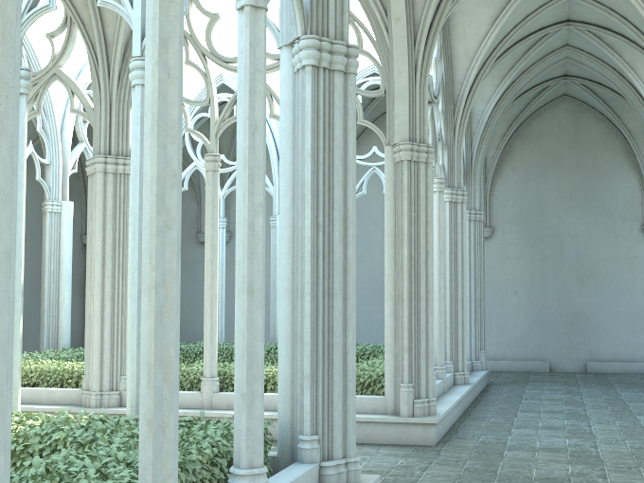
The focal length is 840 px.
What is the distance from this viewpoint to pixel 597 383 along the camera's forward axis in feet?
64.4

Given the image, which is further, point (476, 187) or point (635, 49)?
point (476, 187)

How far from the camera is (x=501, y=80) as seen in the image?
736 inches

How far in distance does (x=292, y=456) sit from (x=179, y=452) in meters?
1.78

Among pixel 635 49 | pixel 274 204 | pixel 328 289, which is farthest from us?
pixel 274 204

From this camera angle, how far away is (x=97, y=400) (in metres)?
12.4

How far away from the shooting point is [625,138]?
75.1 feet

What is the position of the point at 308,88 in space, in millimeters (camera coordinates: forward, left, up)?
(6948, 110, 1256)

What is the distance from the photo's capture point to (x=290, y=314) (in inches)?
278

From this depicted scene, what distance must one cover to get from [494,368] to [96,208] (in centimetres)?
1405

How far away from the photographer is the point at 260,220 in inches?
218

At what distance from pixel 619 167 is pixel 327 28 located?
58.5ft

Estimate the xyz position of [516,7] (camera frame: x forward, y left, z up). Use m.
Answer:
(14.76, -3.44, 4.14)

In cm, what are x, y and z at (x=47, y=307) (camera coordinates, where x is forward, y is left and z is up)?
(1796, 574, -139)

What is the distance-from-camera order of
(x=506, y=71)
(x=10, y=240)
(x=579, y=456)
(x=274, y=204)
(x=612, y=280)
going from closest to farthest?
(x=10, y=240), (x=579, y=456), (x=506, y=71), (x=274, y=204), (x=612, y=280)

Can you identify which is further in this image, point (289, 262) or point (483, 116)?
point (483, 116)

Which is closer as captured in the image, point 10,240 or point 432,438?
point 10,240

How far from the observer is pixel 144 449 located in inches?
167

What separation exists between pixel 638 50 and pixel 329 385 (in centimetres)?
1205

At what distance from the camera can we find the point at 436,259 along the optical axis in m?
14.4

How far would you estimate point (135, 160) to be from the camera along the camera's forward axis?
300 inches

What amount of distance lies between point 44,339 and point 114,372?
19.7ft

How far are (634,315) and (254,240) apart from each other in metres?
19.4
